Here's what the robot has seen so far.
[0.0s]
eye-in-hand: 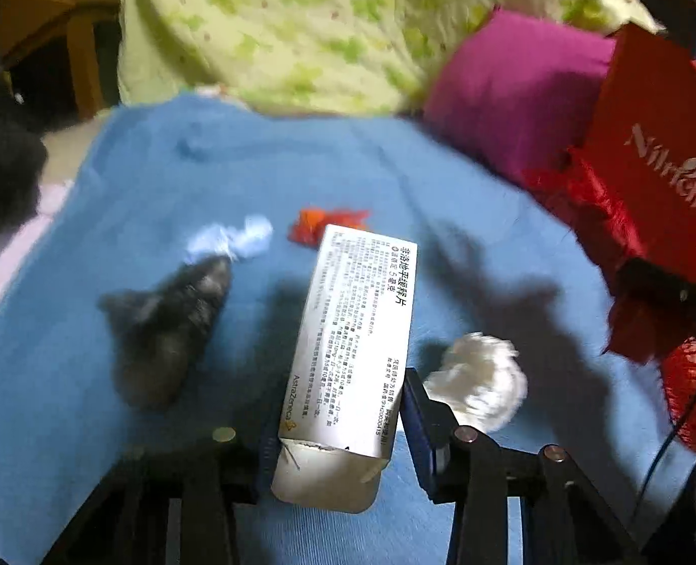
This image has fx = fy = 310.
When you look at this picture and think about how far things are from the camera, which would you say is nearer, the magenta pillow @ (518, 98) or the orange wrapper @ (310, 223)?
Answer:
orange wrapper
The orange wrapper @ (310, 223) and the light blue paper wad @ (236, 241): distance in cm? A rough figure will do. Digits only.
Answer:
7
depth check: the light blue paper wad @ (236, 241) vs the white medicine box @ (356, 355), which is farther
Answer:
light blue paper wad
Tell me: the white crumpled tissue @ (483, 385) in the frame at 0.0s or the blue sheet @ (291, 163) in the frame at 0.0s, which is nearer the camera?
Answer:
white crumpled tissue
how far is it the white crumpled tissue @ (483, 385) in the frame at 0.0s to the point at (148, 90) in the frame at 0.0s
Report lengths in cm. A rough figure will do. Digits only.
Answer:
104
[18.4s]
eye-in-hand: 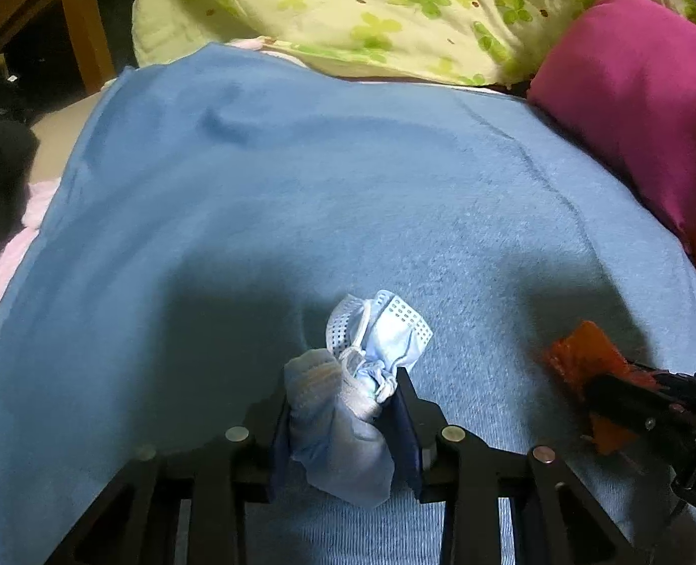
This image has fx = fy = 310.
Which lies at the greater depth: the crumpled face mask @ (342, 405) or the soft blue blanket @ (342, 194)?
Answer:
soft blue blanket
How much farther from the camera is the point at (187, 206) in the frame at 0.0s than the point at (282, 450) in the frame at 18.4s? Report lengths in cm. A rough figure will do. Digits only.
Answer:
24
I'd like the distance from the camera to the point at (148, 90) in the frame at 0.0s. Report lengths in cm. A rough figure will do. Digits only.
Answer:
64
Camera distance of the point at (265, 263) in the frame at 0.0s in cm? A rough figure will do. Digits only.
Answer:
26
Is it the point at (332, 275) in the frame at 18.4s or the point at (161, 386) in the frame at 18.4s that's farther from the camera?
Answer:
point at (332, 275) in the frame at 18.4s
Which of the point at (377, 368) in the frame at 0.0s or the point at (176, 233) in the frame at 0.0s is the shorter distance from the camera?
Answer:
point at (377, 368) in the frame at 0.0s
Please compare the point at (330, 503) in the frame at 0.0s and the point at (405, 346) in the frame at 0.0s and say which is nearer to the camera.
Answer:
point at (330, 503) in the frame at 0.0s
